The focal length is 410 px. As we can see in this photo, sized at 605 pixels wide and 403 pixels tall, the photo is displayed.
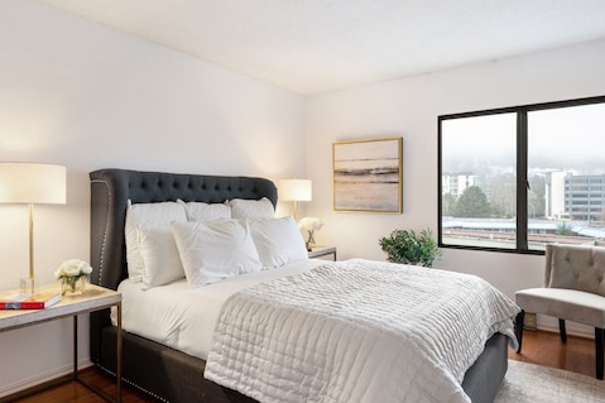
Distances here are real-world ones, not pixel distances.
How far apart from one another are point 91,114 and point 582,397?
12.1 feet

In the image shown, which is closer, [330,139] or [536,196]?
[536,196]

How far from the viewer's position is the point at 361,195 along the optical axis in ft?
15.6

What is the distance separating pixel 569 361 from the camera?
3161 mm

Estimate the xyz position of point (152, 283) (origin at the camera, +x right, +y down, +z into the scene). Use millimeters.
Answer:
(-948, 517, 2478)

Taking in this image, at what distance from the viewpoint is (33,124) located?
2.48m

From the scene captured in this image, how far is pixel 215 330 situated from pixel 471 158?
3.26 m

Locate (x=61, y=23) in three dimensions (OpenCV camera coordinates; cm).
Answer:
(-163, -120, 263)

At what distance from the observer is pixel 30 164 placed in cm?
211

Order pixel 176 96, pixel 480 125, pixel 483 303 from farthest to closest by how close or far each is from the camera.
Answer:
pixel 480 125 > pixel 176 96 > pixel 483 303

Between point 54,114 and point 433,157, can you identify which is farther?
point 433,157

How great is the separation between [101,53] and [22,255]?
1.52 meters

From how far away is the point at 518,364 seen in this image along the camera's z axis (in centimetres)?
310

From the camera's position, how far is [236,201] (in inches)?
145

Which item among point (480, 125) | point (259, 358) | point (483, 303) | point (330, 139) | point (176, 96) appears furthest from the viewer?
point (330, 139)

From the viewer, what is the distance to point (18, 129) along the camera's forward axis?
2.41 meters

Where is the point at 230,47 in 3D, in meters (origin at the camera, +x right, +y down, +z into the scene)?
(-0.62, -1.31, 3.44)

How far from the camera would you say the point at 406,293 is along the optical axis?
224cm

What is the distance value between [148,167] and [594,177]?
148 inches

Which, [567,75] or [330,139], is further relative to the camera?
[330,139]

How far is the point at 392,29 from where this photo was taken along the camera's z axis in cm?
317

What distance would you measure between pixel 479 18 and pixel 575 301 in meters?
2.10

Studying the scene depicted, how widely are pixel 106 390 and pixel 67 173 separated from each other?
1.45 metres
